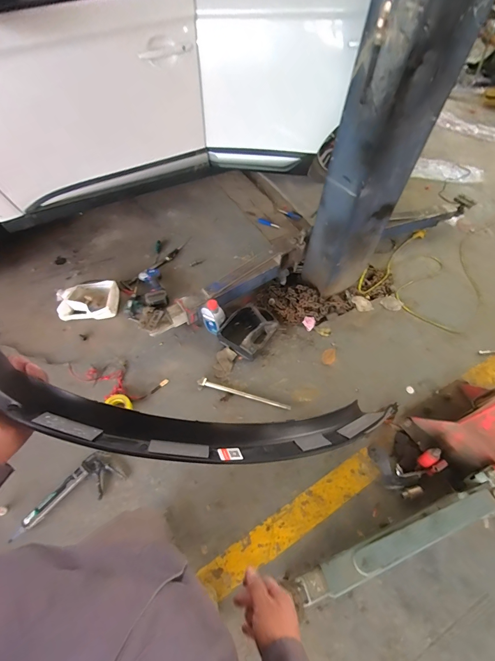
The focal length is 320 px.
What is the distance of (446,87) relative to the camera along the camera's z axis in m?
1.081

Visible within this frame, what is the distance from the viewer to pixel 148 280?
177.9 centimetres

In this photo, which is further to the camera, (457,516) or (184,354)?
(184,354)

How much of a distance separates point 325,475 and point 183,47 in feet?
6.621

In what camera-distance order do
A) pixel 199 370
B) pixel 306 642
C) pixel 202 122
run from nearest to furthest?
pixel 306 642 → pixel 199 370 → pixel 202 122

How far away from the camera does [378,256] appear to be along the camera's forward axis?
1987mm

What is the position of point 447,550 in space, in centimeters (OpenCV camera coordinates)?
(72.2, 79.5, 115.2)

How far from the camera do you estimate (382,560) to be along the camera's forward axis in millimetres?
1072

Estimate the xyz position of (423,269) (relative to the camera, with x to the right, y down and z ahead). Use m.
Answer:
(1.105, -0.384, 2.004)

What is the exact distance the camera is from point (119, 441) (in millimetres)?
368

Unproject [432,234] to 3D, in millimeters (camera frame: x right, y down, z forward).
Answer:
(1254, -651, 2161)

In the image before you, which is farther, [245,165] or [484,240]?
[484,240]

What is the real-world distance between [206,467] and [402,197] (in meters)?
2.318

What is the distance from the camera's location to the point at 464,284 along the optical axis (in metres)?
1.957

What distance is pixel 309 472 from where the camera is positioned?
133.7 cm

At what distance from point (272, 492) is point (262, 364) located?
564 mm

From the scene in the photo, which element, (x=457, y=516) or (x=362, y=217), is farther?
(x=362, y=217)

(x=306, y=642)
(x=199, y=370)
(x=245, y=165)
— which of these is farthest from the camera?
(x=245, y=165)

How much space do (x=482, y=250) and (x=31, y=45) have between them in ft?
8.496

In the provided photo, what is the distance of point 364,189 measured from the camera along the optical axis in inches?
50.18

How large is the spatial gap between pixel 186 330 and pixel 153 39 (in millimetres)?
1267

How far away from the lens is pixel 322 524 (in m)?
1.221

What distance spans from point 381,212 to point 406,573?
1.438 meters
